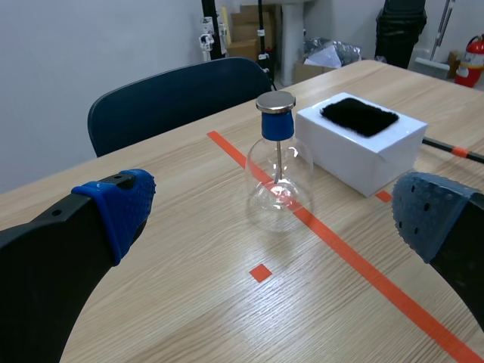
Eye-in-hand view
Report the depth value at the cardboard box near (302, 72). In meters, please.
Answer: It's roughly 2.329 m from the lens.
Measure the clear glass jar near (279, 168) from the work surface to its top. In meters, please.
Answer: It stands 0.155 m high.
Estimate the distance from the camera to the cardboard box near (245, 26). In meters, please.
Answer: Depth: 2.408 m.
